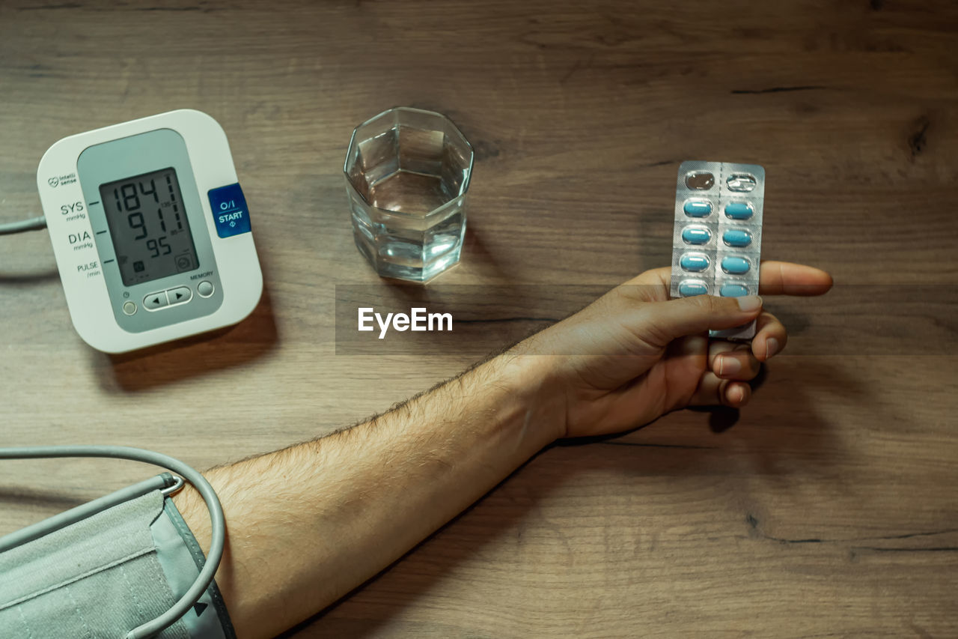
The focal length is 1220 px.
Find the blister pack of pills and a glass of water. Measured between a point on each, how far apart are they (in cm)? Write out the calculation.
Blister pack of pills: pixel (718, 234), depth ~ 71.0 cm
Glass of water: pixel (408, 191), depth ~ 74.9 cm
Difference across the image ~ 18.5 cm
Depth difference = 74.9 - 71.0 = 3.9 cm
Total distance = sqrt(difference across the image**2 + depth difference**2) = sqrt(18.5**2 + 3.9**2) = 18.9 cm
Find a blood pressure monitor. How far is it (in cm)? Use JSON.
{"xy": [150, 231], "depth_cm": 71.3}
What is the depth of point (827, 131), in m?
0.762
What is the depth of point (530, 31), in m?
0.776
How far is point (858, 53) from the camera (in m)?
0.775
